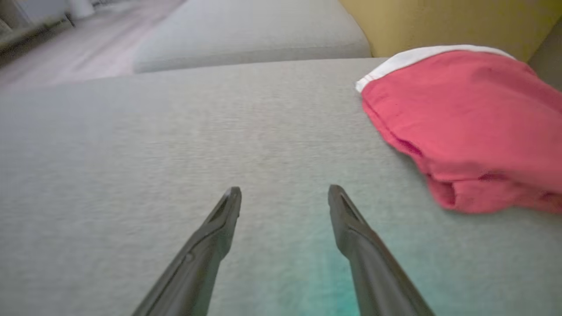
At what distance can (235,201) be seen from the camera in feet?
0.329

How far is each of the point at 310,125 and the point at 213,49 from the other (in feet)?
1.238

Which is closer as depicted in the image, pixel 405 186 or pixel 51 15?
pixel 405 186

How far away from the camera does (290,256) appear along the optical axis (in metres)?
0.124

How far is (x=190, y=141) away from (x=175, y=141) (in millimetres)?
14

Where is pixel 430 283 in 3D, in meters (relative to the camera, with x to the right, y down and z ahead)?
(0.079, 0.057, 0.112)

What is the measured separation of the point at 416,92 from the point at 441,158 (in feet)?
0.245

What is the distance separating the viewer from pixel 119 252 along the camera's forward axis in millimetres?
130

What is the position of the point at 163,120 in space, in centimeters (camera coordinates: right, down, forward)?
(-11.5, -5.4, 21.0)

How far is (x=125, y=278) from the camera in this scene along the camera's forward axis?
0.397 feet

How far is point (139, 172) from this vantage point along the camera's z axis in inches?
6.59

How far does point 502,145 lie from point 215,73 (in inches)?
11.54

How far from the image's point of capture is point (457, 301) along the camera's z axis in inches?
4.21

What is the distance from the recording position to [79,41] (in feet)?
5.768

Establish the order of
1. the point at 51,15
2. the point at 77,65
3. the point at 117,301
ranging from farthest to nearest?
1. the point at 51,15
2. the point at 77,65
3. the point at 117,301

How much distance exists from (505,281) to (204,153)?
20.8 centimetres

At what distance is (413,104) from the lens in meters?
0.172

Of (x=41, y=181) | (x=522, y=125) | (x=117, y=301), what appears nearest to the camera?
(x=117, y=301)

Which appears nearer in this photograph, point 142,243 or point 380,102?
point 142,243

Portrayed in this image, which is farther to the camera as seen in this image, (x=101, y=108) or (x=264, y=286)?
(x=101, y=108)

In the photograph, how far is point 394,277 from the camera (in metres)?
0.062

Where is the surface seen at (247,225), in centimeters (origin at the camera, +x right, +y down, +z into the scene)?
(-2.1, 3.1, 13.6)

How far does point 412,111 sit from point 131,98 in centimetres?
29.2
